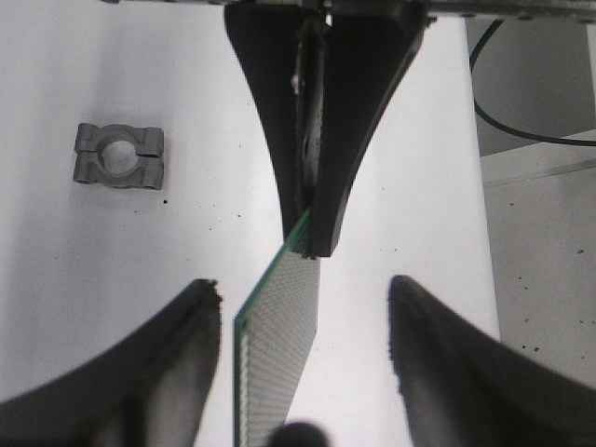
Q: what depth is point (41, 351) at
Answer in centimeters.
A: Estimated at 27.1 cm.
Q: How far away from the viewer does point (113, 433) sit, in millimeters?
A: Close to 70 mm.
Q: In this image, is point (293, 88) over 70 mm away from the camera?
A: Yes.
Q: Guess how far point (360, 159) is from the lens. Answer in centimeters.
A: Depth: 12.7 cm.
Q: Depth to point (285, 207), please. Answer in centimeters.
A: 13.8 cm from the camera.
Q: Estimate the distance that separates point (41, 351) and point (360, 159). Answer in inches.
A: Around 9.6 in.
